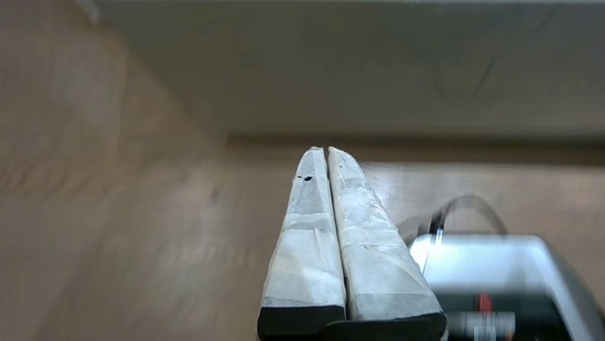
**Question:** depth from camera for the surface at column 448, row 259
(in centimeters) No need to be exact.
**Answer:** Its depth is about 66 centimeters.

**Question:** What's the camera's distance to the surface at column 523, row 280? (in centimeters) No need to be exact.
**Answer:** Approximately 64 centimeters.

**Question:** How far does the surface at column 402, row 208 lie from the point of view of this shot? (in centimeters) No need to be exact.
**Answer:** That's 94 centimeters.

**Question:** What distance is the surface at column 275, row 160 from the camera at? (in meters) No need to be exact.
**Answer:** I'd say 0.97 meters.

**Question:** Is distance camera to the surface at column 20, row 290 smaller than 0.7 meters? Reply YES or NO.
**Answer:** NO

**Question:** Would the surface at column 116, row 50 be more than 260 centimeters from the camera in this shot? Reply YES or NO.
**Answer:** NO

